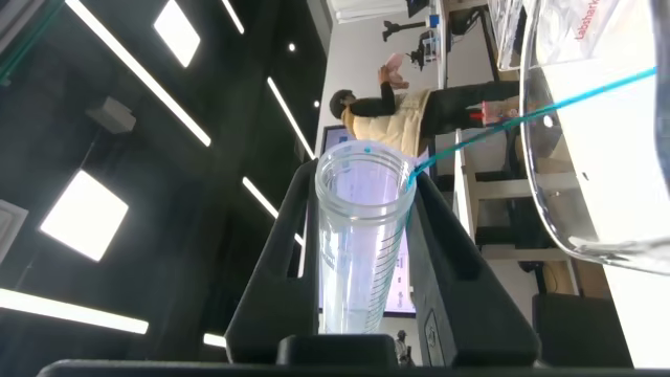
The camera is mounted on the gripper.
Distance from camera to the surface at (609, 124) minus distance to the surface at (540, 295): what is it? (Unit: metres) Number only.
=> -0.36
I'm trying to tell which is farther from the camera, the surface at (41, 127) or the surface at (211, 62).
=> surface at (211, 62)
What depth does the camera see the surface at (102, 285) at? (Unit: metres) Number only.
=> 3.40
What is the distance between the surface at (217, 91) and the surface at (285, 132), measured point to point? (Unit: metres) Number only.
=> 1.67
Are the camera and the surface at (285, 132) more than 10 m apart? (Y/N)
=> N
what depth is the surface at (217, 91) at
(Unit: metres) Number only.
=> 4.86
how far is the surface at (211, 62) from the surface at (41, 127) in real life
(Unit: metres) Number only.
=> 2.37
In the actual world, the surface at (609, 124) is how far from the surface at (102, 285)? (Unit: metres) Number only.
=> 4.16
